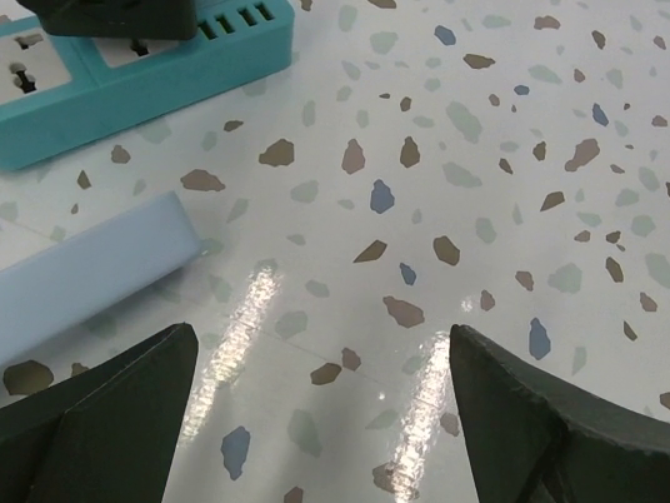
From the camera, how far is the spot at pixel (343,446)? Roughly 0.202m from the viewpoint.
From the camera, how far is the spot at pixel (490,411)? Roughly 0.105m from the viewpoint.
From the camera, how far is the spot at pixel (415,157)? Roughly 0.259m from the viewpoint.
From the camera, how far is the spot at pixel (609,342)? Roughly 0.233m from the viewpoint.
From the camera, how far is the spot at pixel (355,204)? Roughly 0.244m from the viewpoint.
From the camera, how far is the spot at pixel (233,104)? Roughly 0.257m from the viewpoint.
Quick check: how far is the spot at pixel (558,320) from the spot at pixel (415,157)? Around 0.110m.
Is the spot at pixel (558,320) at less than 0.1m from the camera? no
